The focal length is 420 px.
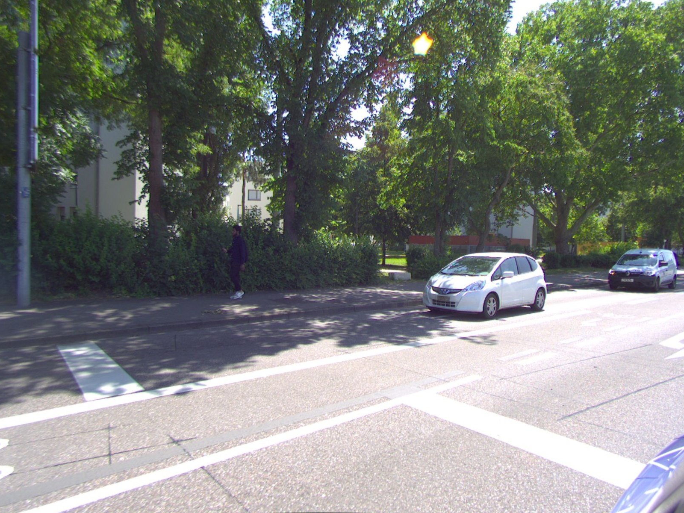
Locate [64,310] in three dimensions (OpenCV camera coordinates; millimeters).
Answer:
(-5474, 1026, 8127)

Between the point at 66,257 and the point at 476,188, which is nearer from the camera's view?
the point at 66,257

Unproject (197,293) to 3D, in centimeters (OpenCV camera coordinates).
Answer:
(-389, 97, 1122)

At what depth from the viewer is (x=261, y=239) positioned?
1456 centimetres

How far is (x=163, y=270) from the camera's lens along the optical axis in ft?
36.0

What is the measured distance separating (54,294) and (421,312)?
8.67 m

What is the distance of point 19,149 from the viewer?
835 centimetres

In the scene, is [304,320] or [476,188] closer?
[304,320]

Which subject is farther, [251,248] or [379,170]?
[379,170]

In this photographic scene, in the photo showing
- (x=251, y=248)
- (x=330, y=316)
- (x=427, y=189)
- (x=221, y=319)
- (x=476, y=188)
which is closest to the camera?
(x=221, y=319)

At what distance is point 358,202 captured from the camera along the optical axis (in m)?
31.9

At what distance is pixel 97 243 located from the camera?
980 centimetres

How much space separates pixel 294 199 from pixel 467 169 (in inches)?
381

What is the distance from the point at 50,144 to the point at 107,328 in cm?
636

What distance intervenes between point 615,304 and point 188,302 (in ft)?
39.6

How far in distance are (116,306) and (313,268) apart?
6.51m

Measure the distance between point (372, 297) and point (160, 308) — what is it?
5.69m

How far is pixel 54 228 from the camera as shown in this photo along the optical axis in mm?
9040

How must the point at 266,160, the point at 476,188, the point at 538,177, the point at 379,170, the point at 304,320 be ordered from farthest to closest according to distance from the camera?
the point at 379,170 > the point at 538,177 > the point at 476,188 > the point at 266,160 > the point at 304,320

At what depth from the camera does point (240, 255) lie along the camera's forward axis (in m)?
10.9

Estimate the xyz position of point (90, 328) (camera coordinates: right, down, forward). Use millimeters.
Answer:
(-4215, 1167, 6934)

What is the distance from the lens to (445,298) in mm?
10198

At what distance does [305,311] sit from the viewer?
9.71 metres
